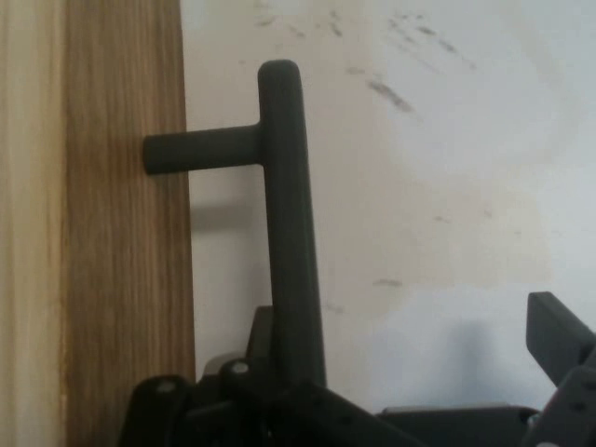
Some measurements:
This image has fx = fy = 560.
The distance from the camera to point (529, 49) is 9.9 inches.
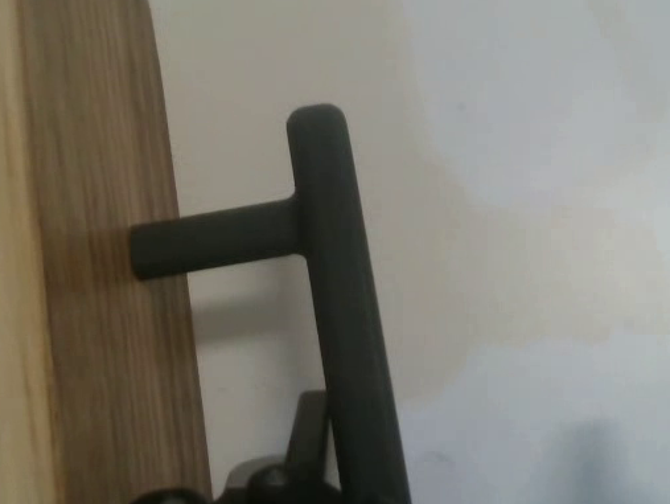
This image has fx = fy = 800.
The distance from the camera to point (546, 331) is 9.7 inches.
